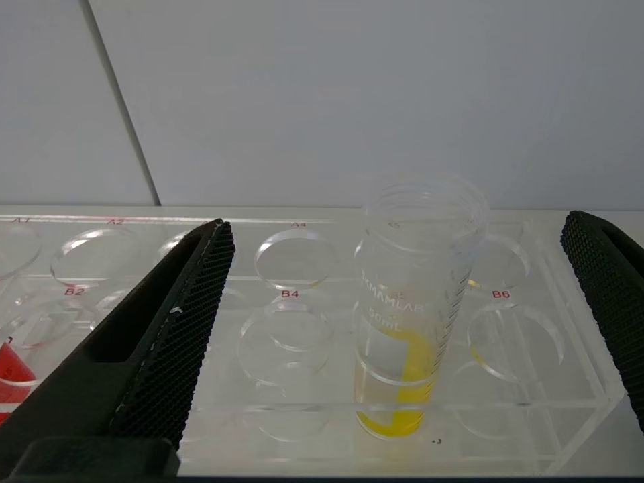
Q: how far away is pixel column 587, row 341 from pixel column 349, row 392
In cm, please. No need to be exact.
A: 13 cm
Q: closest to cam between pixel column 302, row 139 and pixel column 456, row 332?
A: pixel column 456, row 332
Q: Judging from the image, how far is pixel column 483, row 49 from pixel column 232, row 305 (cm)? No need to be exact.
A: 19 cm
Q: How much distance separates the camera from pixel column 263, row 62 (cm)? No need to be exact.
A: 24 cm
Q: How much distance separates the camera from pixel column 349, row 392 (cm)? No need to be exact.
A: 19 cm
